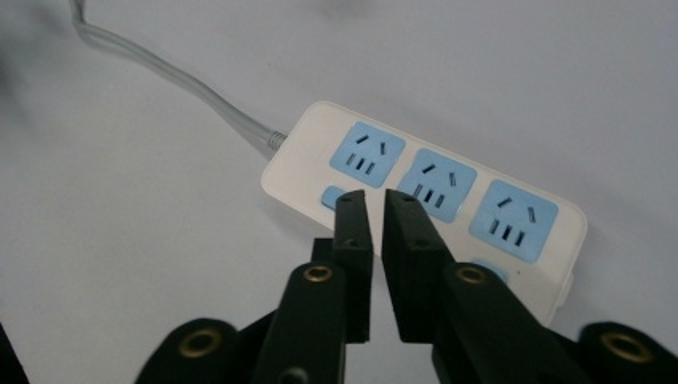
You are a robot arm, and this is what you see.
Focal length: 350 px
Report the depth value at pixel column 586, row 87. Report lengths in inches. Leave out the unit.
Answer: 8.7
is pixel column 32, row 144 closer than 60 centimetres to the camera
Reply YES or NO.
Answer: YES
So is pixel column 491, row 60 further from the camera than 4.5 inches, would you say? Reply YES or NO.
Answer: YES
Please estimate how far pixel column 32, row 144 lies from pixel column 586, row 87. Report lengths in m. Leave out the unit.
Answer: 0.421
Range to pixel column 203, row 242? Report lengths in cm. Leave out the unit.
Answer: 22.9
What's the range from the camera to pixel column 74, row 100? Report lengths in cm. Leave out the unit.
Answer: 30.1
